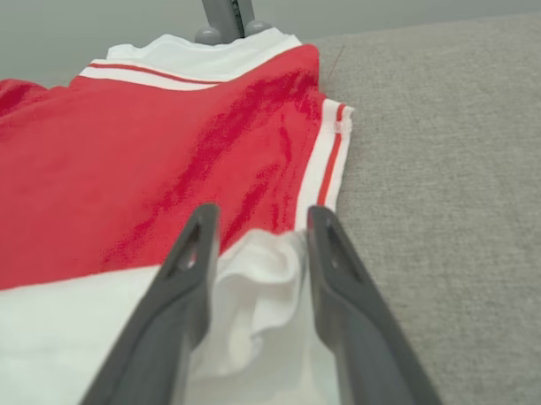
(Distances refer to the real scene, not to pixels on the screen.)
Length of the straight line joining the spot at (112, 163) and the spot at (486, 19)? -> 250 millimeters.
Length of the straight line joining the spot at (436, 231) and the spot at (88, 235)? -> 138 millimeters.
Length of the straight line joining the spot at (540, 373) and the spot at (320, 29)? -> 511 millimeters.
How far into the scene is the spot at (436, 231), counting from the camera? -> 161 millimeters.
How far away does the spot at (320, 29) sit from the point where this was shot? -> 555 millimeters.
Depth estimate for the spot at (112, 163), please. -> 214 millimeters.
Which is nearer to the camera, would you say: the spot at (540, 373) or the spot at (88, 235)? -> The spot at (540, 373).
